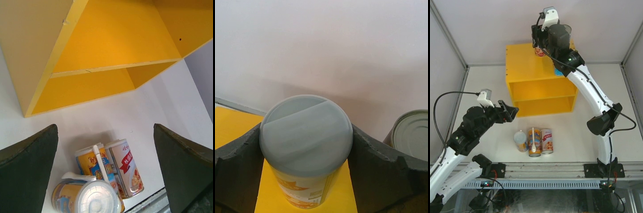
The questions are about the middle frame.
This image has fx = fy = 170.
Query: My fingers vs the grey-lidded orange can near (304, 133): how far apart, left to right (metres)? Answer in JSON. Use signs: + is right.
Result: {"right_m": -0.001}
